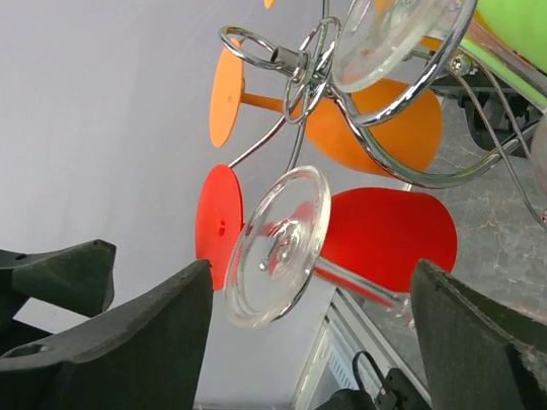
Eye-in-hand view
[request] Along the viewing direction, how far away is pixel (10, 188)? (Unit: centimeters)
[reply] Along the camera's viewing axis, pixel (10, 188) is 58.3cm out.
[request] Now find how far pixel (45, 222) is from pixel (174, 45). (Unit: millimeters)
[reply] The actual distance between pixel (174, 45) and pixel (45, 222) is close to 289mm.
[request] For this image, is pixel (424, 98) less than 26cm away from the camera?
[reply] No.
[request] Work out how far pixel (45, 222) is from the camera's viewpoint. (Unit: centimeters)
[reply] In camera coordinates, pixel (45, 222) has a depth of 60.8cm.
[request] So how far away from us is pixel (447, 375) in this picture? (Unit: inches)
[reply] The estimated depth of pixel (447, 375) from the camera is 4.1in.
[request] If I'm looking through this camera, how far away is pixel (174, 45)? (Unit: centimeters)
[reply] The range from the camera to pixel (174, 45) is 57.5cm.
